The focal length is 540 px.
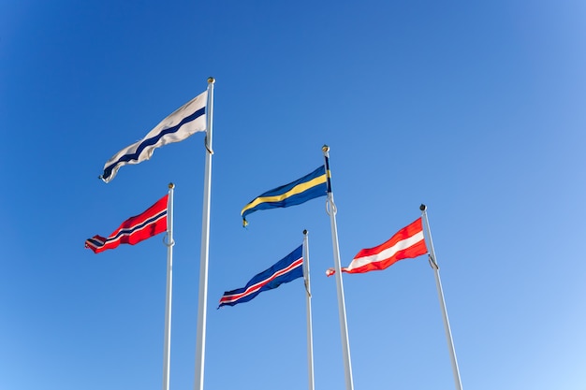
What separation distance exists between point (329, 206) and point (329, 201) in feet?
0.54

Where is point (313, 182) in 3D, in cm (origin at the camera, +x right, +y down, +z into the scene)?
(69, -41, 1831)

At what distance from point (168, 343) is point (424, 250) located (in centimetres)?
965

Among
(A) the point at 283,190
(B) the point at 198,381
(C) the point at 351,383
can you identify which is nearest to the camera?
(B) the point at 198,381

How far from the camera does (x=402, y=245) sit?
779 inches

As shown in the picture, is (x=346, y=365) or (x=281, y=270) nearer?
(x=346, y=365)

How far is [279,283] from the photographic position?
2041cm

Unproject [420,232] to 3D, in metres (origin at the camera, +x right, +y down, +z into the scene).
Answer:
(4.77, 1.40, 20.08)

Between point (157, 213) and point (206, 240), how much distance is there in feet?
16.0

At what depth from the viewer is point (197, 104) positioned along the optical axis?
1647cm

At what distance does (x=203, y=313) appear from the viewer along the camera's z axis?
1270 centimetres

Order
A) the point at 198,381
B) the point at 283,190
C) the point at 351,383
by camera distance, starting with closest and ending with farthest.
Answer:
the point at 198,381
the point at 351,383
the point at 283,190

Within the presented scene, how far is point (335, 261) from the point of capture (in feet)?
53.1

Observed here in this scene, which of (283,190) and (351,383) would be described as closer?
(351,383)

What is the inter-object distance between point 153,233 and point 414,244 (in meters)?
9.37

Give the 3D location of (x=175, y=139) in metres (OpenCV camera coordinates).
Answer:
(-3.56, -1.67, 16.31)

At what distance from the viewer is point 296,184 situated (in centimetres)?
1864

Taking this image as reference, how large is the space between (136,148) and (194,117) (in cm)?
227

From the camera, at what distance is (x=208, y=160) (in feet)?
49.3

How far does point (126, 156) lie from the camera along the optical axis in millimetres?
16984

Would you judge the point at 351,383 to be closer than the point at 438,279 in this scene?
Yes

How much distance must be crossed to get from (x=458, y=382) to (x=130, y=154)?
42.3ft

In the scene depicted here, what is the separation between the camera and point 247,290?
67.6 feet
